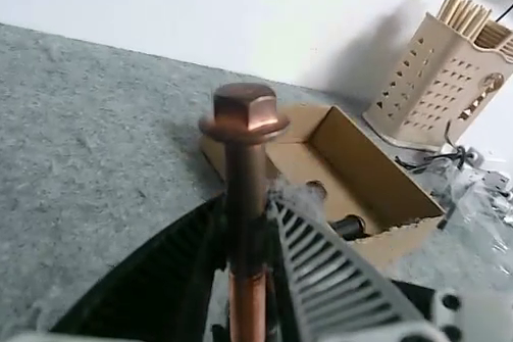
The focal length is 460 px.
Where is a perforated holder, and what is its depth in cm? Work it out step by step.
Pixel: (451, 68)
Endpoints: (393, 138), (490, 19)
Size in the image = √((490 - 393)² + (138 - 19)²) = 154 px
True size ≈ 20.6 cm
Distance = focal length × true size / size in the image = 460 × 20.6 / 154 = 61.5 cm
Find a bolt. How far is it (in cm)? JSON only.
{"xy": [244, 198], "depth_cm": 10.8}
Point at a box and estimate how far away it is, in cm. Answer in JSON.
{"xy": [398, 234], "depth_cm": 34.2}
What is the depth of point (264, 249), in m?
0.12
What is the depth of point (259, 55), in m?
0.56
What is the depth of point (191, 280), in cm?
9.4
